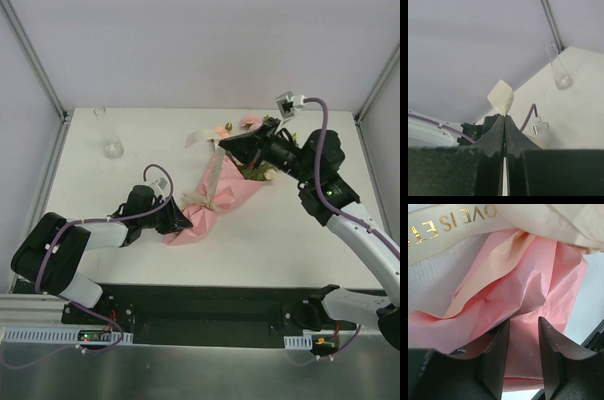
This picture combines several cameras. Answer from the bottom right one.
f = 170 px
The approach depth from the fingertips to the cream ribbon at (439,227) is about 2.7 cm.
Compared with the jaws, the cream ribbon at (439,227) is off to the left.
